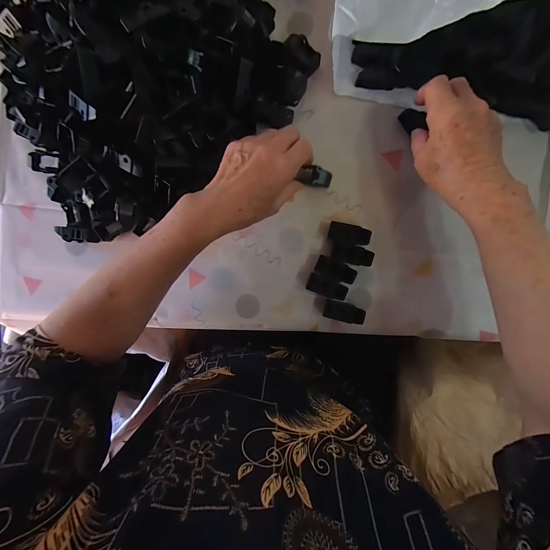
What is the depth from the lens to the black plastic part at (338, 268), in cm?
32.2
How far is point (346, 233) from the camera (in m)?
0.309
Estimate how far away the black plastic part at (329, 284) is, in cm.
32.4
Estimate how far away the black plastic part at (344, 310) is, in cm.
32.3
